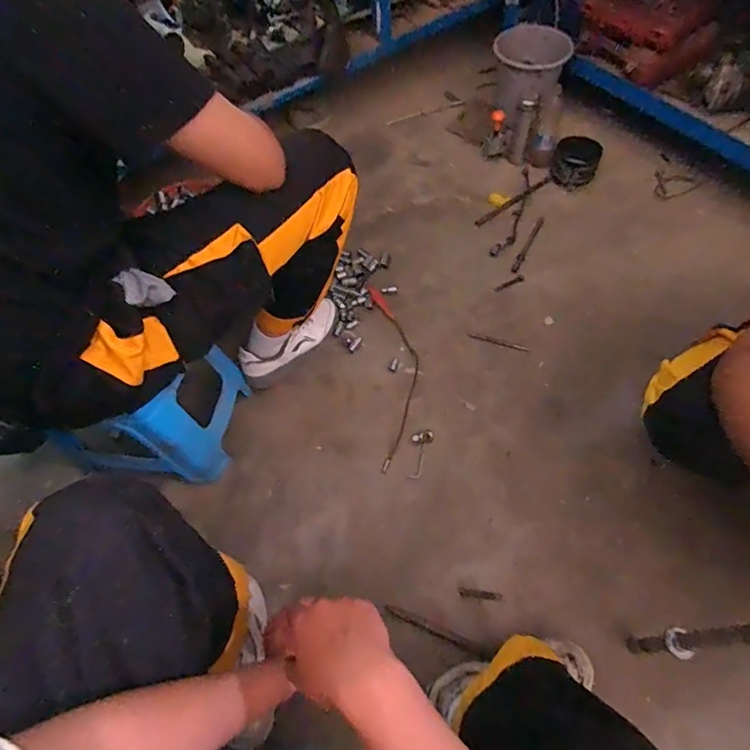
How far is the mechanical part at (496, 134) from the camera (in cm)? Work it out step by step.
Opposite edges: (502, 109), (489, 158)
Real span ~ 15.7 cm
Apparent span = sqrt((502 - 489)**2 + (158 - 109)**2) = 51 px
Focal length ~ 460 px
Distance from the camera = focal length * real span / apparent span = 460 * 15.7 / 51 = 141.6 cm
